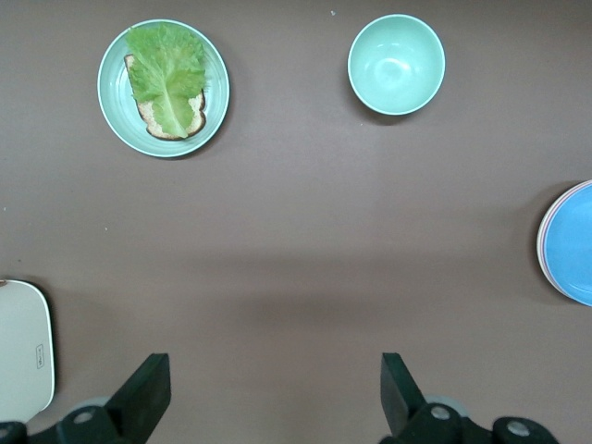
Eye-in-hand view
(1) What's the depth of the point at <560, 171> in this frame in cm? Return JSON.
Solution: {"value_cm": 56}
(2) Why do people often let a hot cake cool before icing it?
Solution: Icing tends to melt and slide off a cake that is still hot.
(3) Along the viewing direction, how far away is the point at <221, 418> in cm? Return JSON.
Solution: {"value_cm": 62}
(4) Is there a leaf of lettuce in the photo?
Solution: Yes, a green lettuce leaf is lying on a slice of bread.
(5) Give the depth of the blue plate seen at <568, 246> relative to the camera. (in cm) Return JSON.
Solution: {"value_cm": 55}
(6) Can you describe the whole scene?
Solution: A brownish-grey surface is seen from above, with bread and lettuce on a mint-coloured plate at the upper left and an empty mint bowl at the upper right. A round blue item with pale rims under it is cut off by the right edge, and a white object with rounded corners is cut off at the left. Two dark gripper fingers reach in from the bottom.
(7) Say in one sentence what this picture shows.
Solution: A view from above shows a plate of food, an empty bowl and some other items on a plain surface, with dark gripper parts along the bottom.
